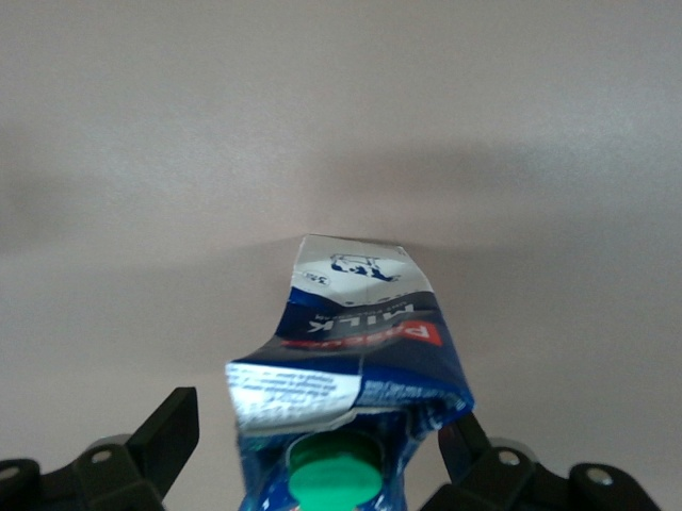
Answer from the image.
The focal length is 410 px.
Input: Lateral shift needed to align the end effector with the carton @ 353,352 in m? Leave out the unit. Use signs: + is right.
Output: 0.013
